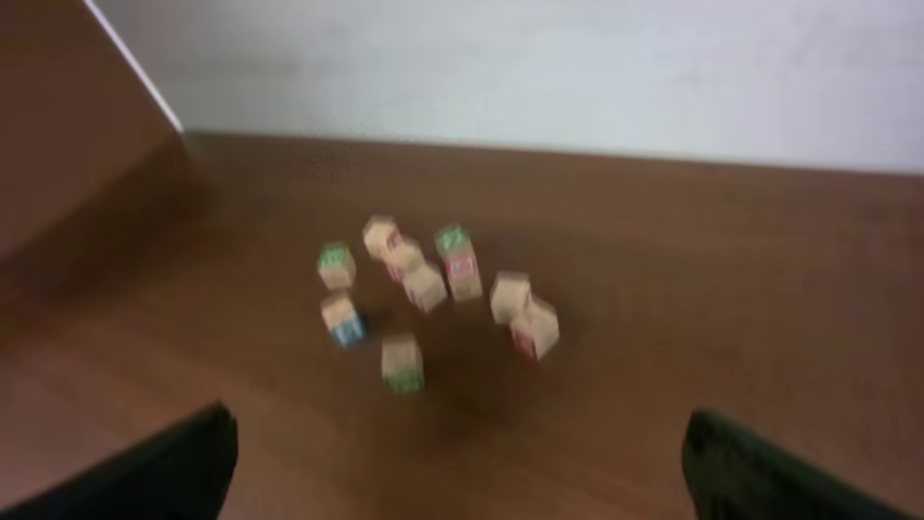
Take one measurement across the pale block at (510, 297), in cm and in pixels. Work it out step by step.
Real span ~ 3.4 cm
Endpoints: (491, 297), (529, 297)
Span in pixels = 529 - 491 = 38 px
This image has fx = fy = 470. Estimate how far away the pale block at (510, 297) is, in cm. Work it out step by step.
Depth = focal length * real span / span in pixels = 470 * 3.4 / 38 = 42.1 cm
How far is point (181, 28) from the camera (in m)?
0.78
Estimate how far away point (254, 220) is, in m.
0.67
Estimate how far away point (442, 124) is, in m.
0.69
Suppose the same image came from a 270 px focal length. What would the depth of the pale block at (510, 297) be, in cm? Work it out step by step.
Depth = focal length * real span / span in pixels = 270 * 3.4 / 38 = 24.2 cm
